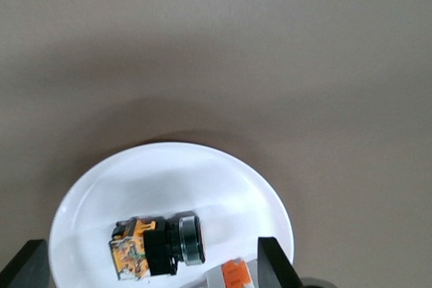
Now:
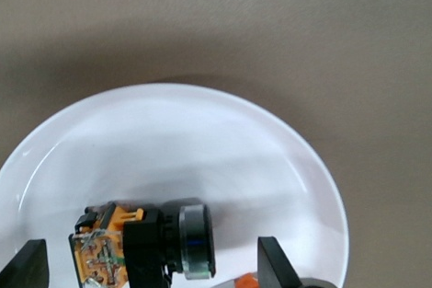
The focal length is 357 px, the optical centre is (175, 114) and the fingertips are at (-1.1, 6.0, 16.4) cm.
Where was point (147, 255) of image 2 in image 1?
[160, 252]
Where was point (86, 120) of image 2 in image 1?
[113, 166]
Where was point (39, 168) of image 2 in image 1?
[84, 200]
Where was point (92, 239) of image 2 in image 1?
[123, 243]
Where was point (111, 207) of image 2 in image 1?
[134, 221]
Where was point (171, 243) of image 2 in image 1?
[175, 242]
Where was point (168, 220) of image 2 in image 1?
[172, 227]
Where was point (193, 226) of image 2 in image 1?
[188, 231]
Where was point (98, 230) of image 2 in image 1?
[127, 237]
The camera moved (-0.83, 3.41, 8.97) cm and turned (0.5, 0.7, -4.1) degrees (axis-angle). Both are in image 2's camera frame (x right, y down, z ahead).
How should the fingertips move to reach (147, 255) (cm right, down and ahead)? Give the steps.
In image 1: (160, 252)
Lens distortion: small
With the camera's turn undone = (160, 252) rotated by (-0.5, -0.7, 4.1) degrees = (146, 254)
Parallax in x = 146 - 147 = -1 px, too small to triangulate
Depth ≈ 16.5 cm
Right of the camera = (x - centre x) * depth / focal length = (147 - 175) * 16.5 / 357 = -1.3 cm
Down from the camera = (y - centre y) * depth / focal length = (255 - 114) * 16.5 / 357 = 6.5 cm
From the fingertips = (right, down, depth) - fingertips = (-1.3, 6.5, 16.5) - (-1.1, 6.0, 16.4) = (-0.2, 0.5, 0.1) cm
Is that point where the fingertips would close? yes
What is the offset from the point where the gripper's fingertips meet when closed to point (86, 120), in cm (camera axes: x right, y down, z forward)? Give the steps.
In image 1: (113, 166)
Lens distortion: small
With the camera's turn undone = (113, 166) rotated by (-0.5, -0.7, 4.1) degrees = (105, 165)
Parallax in y = 165 - 120 = 45 px
Pixels from centre = 165 - 114 = 51 px
Depth = (focal length * move down - pixels from centre * move ahead) / parallax = (357 * 3.41 - 51 * 8.97) / 45 = (1217.37 - 457.47) / 45 = 759.9 / 45 = 16.9 cm
Right of the camera = (x - centre x) * depth / focal length = (86 - 175) * 16.9 / 357 = -4.2 cm
Down from the camera = (y - centre y) * depth / focal length = (120 - 114) * 16.9 / 357 = 0.3 cm
From the fingertips = (right, down, depth) - fingertips = (-4.2, 0.3, 16.9) - (-1.1, 6.0, 16.4) = (-3.1, -5.7, 0.5) cm
Is that point where the fingertips would close? no
